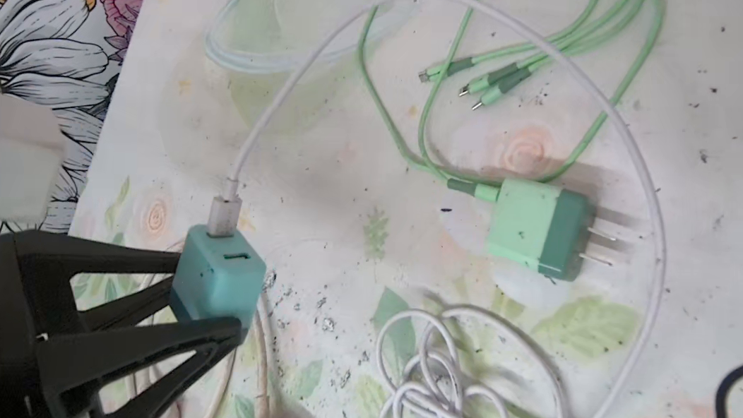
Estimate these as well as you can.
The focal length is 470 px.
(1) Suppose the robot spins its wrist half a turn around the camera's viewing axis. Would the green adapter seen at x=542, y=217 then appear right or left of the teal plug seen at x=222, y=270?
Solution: left
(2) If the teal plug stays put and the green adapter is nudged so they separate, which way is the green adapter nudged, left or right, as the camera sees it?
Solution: right
